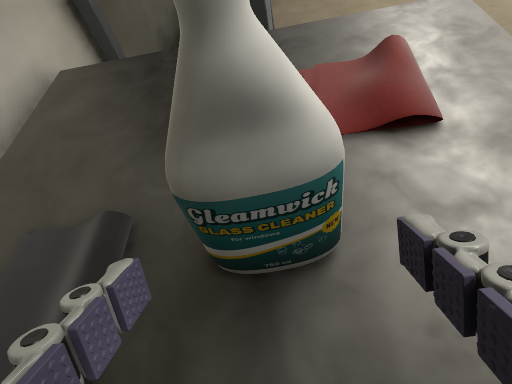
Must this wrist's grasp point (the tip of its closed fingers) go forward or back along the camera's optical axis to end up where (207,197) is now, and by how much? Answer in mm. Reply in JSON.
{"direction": "forward", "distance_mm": 26}

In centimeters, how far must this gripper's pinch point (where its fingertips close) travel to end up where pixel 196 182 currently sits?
5.4

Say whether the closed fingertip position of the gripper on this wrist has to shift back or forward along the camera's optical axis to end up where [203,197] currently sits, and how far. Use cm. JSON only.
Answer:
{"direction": "forward", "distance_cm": 2.6}

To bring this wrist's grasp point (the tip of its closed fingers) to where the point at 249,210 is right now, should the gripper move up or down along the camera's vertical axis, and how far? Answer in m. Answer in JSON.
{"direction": "up", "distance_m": 0.020}

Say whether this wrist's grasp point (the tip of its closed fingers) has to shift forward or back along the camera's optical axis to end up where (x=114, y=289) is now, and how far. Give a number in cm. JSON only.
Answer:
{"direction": "back", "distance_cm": 1.9}

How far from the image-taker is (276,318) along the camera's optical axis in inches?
8.94

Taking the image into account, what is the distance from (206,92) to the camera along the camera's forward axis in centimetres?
13.2

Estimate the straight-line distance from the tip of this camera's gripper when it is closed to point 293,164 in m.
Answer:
0.049

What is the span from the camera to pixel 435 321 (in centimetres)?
20.8

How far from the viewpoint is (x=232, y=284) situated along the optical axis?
24.9 cm

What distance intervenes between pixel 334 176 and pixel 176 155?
0.280ft

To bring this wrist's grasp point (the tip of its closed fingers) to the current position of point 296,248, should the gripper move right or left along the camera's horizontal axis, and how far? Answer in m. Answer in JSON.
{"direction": "right", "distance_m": 0.023}

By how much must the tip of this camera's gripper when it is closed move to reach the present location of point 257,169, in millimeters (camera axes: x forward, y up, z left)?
(13, 42, 4)

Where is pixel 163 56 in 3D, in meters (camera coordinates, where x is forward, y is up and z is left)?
(0.507, 0.215, 0.146)

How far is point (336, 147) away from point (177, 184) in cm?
8.7

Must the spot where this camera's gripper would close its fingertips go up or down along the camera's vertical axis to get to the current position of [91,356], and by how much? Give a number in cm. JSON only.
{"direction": "down", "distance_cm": 2.5}

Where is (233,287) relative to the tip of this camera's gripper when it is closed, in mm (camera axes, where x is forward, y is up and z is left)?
(101, -43, 22)

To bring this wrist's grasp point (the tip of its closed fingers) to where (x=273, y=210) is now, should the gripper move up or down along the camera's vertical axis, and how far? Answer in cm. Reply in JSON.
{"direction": "up", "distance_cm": 2.0}

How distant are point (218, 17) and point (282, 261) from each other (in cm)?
16.5

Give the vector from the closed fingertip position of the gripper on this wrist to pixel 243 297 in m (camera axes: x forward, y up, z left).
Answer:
(0.094, -0.048, 0.014)
